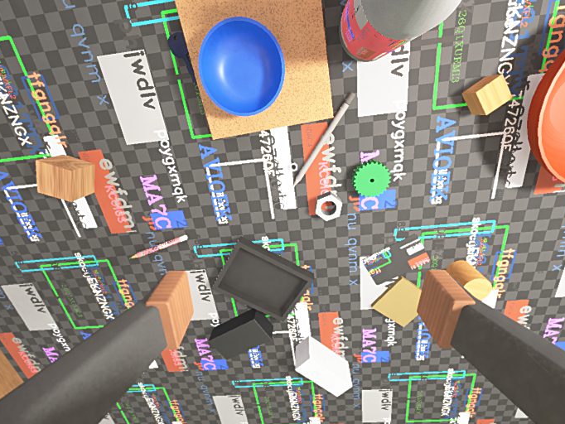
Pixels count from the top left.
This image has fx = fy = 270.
tool tip to point (122, 6), distance please
Answer in cm. Roughly is fine.
approximately 36 centimetres

Left or right of the claw is the pen at (325, 137)?
right

Measure the sideways offset of the card from the jaws. Answer in cm. Roughly is fine.
right 15 centimetres

